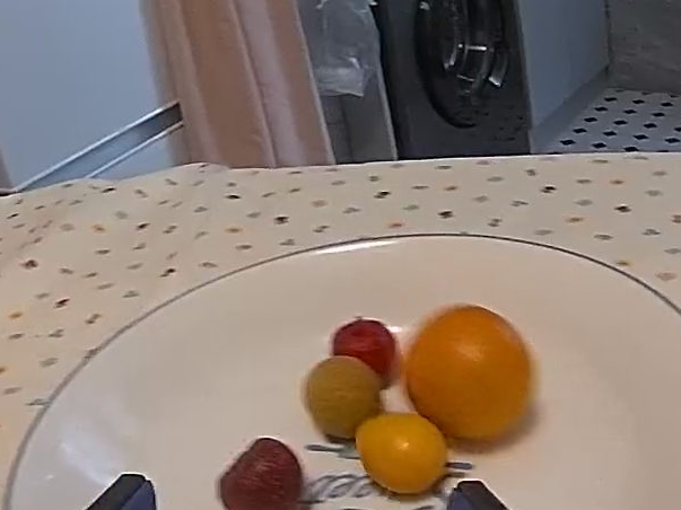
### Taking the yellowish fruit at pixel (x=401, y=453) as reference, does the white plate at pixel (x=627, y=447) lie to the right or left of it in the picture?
right

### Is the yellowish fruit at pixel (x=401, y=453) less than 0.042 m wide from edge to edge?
yep

